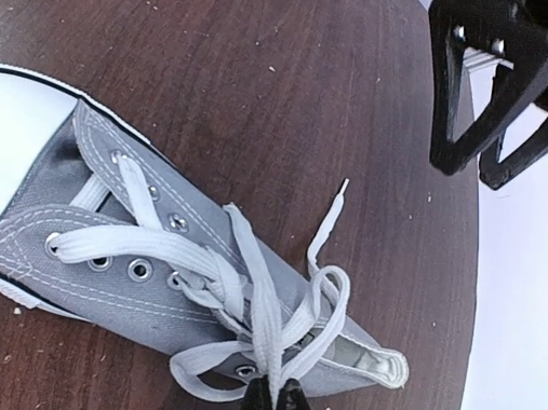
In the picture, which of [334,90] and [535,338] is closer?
[334,90]

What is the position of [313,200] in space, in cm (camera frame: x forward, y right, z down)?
(25.9, 2.8, -0.3)

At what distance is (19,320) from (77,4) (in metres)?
0.17

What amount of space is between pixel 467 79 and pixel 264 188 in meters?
0.58

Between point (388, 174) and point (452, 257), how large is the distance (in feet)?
0.53

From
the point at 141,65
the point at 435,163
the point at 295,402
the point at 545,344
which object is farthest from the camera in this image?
the point at 545,344

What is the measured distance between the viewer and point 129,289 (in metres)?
0.13

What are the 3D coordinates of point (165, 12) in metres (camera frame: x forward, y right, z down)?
(0.200, -0.067, -0.120)

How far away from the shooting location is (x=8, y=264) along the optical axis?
0.10 meters

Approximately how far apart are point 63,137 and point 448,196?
1.398 feet

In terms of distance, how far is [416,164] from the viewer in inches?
14.79

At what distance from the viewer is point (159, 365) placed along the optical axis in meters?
0.17

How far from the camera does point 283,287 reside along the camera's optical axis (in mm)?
154

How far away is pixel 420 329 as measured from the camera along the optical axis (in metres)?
0.34

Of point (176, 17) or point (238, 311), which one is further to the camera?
point (176, 17)

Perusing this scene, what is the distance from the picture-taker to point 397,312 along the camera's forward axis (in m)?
0.31

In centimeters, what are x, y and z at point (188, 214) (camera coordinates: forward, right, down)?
(14.2, -3.4, 0.4)

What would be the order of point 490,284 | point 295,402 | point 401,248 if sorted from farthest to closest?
point 490,284 > point 401,248 > point 295,402

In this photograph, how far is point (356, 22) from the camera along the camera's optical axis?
34.9 centimetres

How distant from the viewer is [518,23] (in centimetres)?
10.7

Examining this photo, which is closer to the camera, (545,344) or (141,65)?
(141,65)

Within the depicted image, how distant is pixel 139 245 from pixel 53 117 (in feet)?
0.19

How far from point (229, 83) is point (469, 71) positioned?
63.5cm
